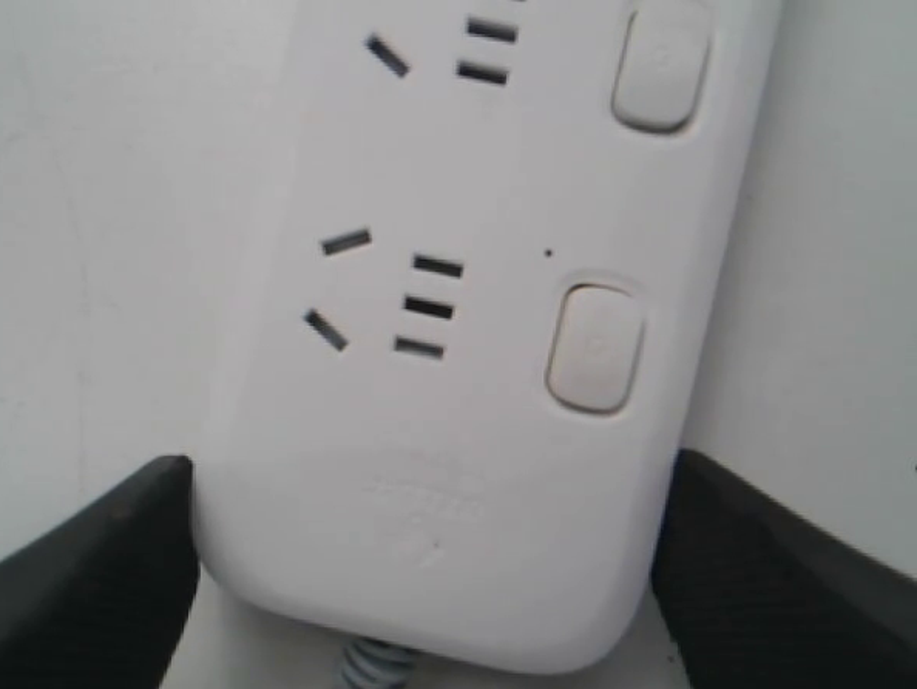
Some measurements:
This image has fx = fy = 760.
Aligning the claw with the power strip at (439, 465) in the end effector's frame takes 0.1 cm right and 1.7 cm up.
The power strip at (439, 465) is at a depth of 10.8 cm.
